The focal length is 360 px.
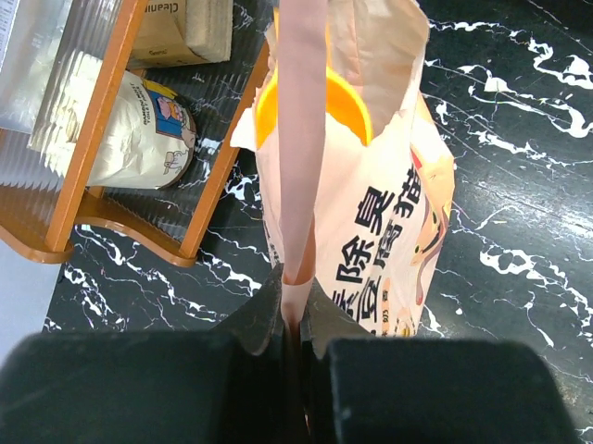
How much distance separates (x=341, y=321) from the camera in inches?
3.39

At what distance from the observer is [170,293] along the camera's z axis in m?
0.464

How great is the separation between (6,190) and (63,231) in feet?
0.320

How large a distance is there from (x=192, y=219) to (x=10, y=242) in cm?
17.0

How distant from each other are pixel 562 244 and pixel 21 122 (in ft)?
1.592

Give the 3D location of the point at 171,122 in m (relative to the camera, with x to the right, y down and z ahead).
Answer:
(-0.132, -0.108, 0.376)

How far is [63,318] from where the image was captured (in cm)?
53.9

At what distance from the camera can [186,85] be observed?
1.459ft

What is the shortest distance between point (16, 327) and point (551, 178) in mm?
696

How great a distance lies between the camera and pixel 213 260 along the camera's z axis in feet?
1.440

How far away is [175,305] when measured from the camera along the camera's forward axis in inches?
18.18

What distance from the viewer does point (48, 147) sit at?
1.076 ft

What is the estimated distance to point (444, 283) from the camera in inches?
13.57

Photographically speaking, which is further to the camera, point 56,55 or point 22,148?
point 22,148

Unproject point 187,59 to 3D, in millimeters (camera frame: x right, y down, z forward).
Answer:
(-122, -183, 396)

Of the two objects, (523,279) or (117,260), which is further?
(117,260)

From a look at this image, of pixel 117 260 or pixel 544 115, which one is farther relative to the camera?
pixel 117 260

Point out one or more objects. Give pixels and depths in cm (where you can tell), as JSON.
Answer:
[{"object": "bag", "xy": [128, 139], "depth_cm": 32.2}, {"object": "pink strip", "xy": [301, 139]}]
